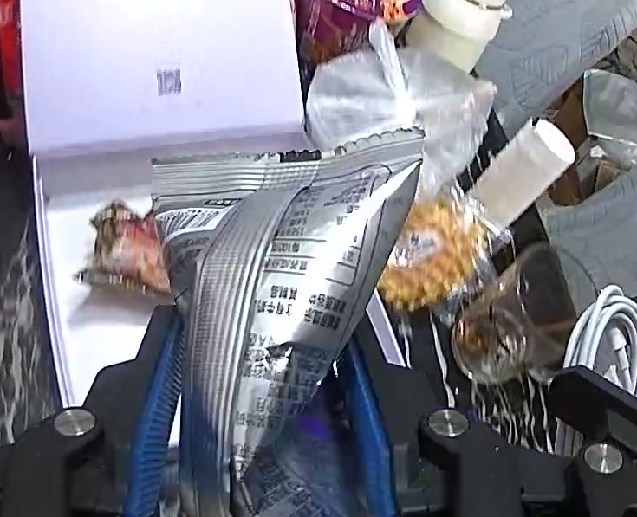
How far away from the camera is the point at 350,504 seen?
9.5 cm

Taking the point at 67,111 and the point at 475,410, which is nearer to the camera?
the point at 67,111

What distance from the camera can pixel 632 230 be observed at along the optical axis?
2.133 feet

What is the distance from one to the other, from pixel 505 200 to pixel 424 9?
0.840 ft

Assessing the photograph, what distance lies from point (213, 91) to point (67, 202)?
0.15 meters

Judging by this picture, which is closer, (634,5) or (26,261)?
(26,261)

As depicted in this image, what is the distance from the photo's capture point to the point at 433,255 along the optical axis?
427mm

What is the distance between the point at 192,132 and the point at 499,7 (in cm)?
38.9

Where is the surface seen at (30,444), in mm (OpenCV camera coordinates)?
(-44, 31, 71)

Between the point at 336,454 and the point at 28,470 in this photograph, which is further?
the point at 336,454

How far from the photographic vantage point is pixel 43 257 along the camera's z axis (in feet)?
1.04

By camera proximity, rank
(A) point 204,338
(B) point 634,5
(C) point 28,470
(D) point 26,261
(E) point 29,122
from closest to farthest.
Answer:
(C) point 28,470 → (A) point 204,338 → (E) point 29,122 → (D) point 26,261 → (B) point 634,5

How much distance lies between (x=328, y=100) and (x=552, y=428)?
354mm

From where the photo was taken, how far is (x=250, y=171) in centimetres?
11.2

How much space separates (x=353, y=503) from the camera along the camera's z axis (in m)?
0.10

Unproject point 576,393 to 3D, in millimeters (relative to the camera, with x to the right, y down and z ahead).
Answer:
(76, 41, 140)

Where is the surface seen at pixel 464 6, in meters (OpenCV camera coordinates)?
(0.170, -0.272, 0.529)

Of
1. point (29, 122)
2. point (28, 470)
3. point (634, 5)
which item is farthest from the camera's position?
point (634, 5)

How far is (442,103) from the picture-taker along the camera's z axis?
0.42 metres

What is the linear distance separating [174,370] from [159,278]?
264mm

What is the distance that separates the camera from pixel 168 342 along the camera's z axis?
10.1cm

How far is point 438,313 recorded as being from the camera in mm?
453

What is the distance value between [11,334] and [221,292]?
32.1 cm
